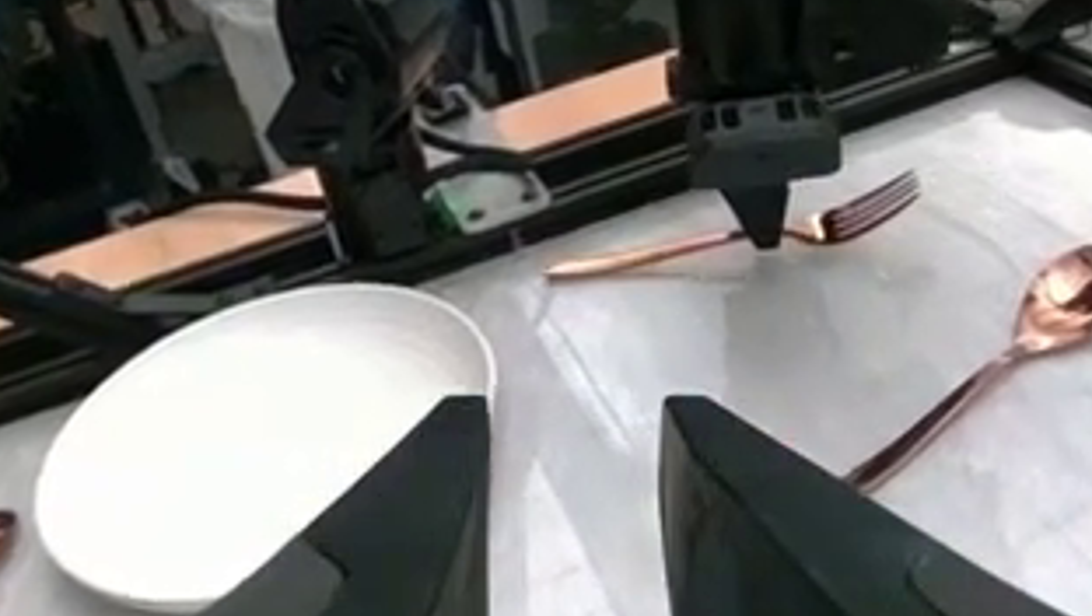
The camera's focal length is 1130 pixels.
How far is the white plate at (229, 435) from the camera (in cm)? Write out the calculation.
Physical span ≈ 19.2 cm
Edges: (61, 565), (422, 294)
Span in pixels = √((422 − 61)² + (565 − 294)²) = 451 px
Distance from the camera = focal length × physical span / span in pixels = 1130 × 19.2 / 451 = 48.1 cm
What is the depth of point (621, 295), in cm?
53.6
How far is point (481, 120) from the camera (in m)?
0.685
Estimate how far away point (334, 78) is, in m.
0.519
